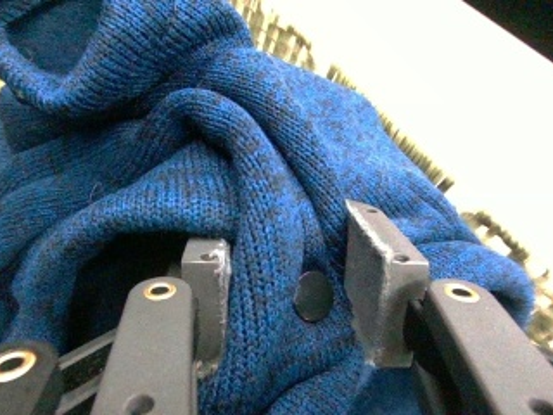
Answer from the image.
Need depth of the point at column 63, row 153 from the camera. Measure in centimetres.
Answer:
Maybe 9.8 centimetres.
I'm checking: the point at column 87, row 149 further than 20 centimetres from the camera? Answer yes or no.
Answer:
no
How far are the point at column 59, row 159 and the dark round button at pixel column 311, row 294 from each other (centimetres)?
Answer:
Estimated: 7.6 centimetres.
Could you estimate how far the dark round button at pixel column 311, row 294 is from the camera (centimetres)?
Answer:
9.2 centimetres or so.
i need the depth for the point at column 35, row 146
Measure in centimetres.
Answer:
The camera is 10.2 centimetres from the point at column 35, row 146.
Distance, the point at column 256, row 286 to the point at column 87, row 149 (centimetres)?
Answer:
Best guess: 5.9 centimetres.
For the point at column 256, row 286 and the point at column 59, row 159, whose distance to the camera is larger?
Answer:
Farther: the point at column 59, row 159
